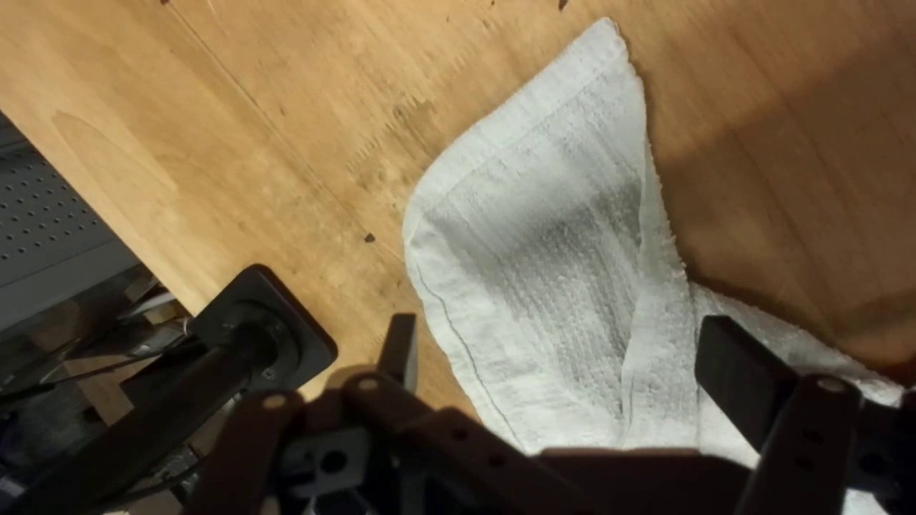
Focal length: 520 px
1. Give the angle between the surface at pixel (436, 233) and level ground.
roughly 11 deg
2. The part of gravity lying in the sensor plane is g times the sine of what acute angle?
roughly 31 deg
